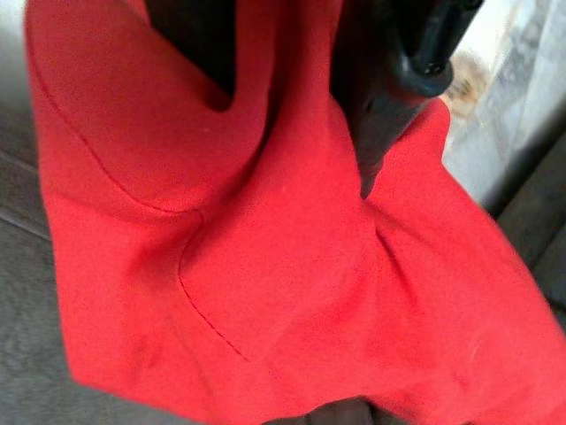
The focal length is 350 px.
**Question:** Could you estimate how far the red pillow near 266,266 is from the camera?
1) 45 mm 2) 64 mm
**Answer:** 2) 64 mm

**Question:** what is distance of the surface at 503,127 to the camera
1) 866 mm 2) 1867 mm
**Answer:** 1) 866 mm

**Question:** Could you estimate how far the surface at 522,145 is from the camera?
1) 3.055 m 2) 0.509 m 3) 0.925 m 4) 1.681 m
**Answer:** 3) 0.925 m

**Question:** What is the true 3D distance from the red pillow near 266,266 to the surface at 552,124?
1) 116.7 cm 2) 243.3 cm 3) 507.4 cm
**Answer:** 1) 116.7 cm

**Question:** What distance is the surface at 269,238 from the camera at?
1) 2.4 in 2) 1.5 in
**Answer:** 1) 2.4 in

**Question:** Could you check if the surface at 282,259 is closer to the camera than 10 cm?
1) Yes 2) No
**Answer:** 1) Yes

